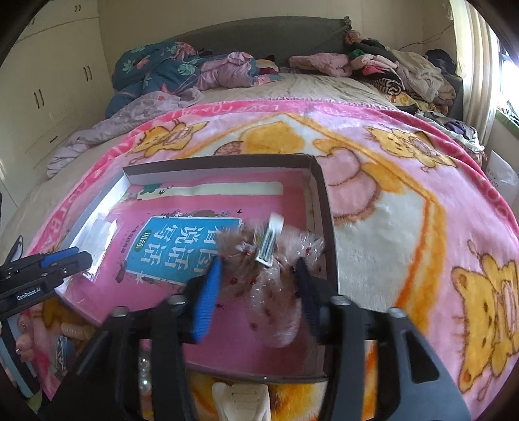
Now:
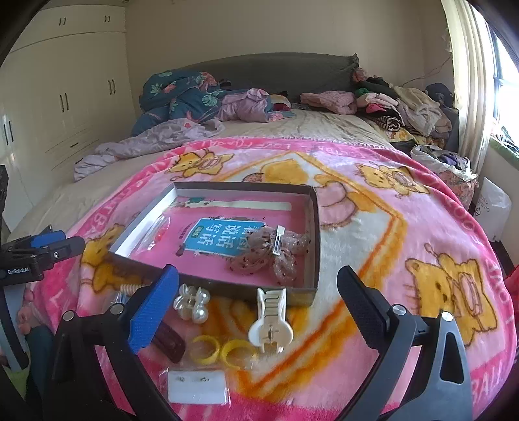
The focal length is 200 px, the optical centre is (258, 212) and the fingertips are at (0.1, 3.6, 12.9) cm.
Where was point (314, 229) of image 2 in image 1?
[321, 226]
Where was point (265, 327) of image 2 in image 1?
out of view
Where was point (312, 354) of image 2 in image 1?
out of view
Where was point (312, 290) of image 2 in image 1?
[320, 379]
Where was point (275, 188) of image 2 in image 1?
[259, 162]
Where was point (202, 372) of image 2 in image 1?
out of view
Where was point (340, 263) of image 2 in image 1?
[366, 289]
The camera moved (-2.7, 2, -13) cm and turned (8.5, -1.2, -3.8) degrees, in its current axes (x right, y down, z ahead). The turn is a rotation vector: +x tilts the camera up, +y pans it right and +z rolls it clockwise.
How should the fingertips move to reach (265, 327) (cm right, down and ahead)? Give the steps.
In image 1: out of view, so can't triangulate
Depth by eye ≈ 15.9 cm
Right of the camera ≈ 0.7 cm
Down from the camera ≈ 10.4 cm
From the fingertips = (right, down, depth) − fingertips = (0.7, 10.4, 15.9) − (0.1, 3.6, 12.9) = (0.6, 6.8, 3.0) cm
Is that point where the fingertips would close? no
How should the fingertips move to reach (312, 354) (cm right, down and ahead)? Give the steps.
In image 1: out of view, so can't triangulate
Depth by eye ≈ 16.5 cm
Right of the camera ≈ 5.8 cm
Down from the camera ≈ 15.0 cm
From the fingertips = (right, down, depth) − fingertips = (5.8, 15.0, 16.5) − (0.1, 3.6, 12.9) = (5.7, 11.4, 3.6) cm
Is that point where the fingertips would close? no
